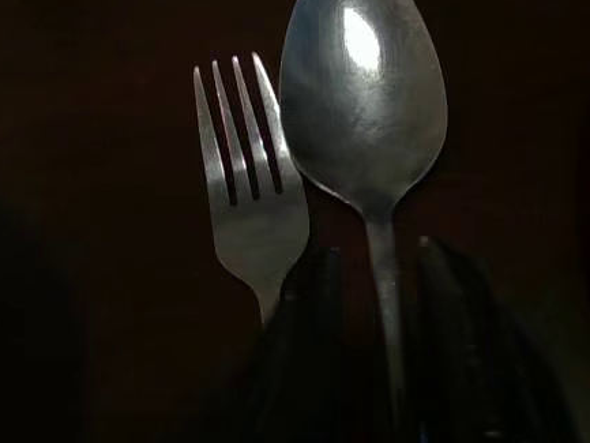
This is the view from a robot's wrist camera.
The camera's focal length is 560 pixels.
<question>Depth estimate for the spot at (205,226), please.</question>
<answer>13.4 cm.</answer>
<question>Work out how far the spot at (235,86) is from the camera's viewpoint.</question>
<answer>14.7 cm.</answer>
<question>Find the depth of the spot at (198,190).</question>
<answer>13.8 cm.</answer>
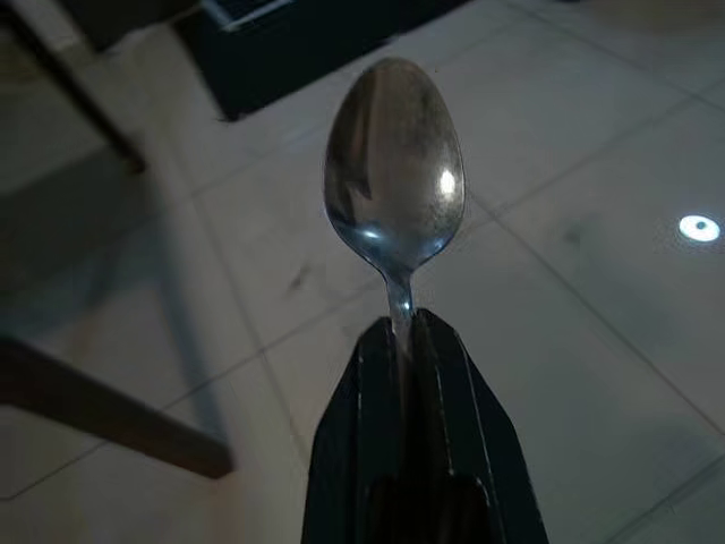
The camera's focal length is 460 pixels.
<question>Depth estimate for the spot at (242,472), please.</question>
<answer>80.3 cm.</answer>
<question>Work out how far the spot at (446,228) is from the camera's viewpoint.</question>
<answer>12.4 cm.</answer>
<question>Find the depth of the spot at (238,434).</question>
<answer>84.2 cm.</answer>
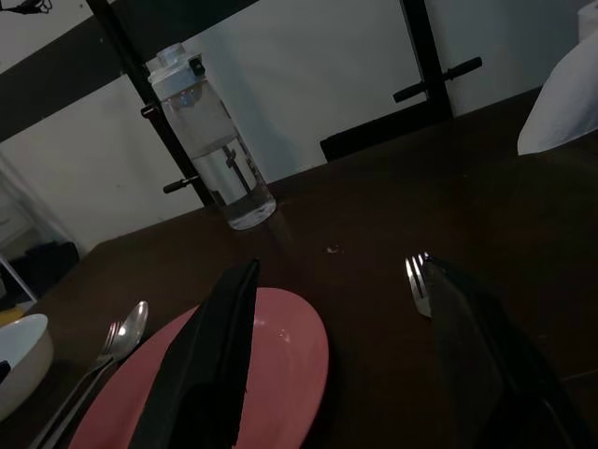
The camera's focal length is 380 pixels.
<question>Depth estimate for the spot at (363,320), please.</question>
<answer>26.5 cm.</answer>
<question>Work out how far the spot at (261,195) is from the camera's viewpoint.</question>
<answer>50.1 cm.</answer>
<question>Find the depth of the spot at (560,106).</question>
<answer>34.7 cm.</answer>
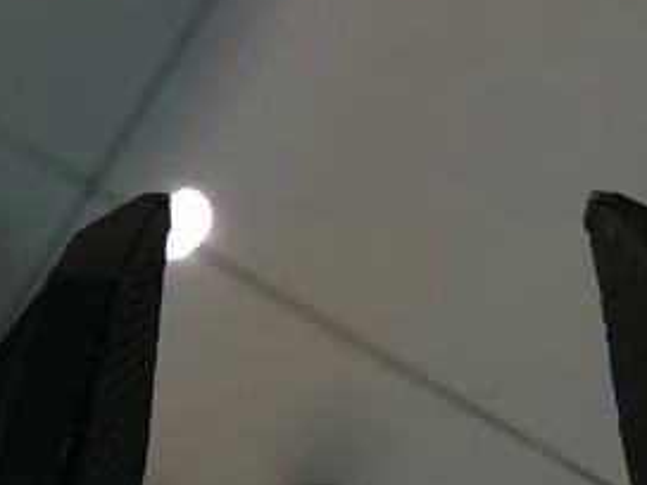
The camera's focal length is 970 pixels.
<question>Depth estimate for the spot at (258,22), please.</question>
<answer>74.8 cm.</answer>
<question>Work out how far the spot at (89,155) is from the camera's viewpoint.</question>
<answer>74.7 cm.</answer>
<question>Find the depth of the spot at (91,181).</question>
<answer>74.3 cm.</answer>
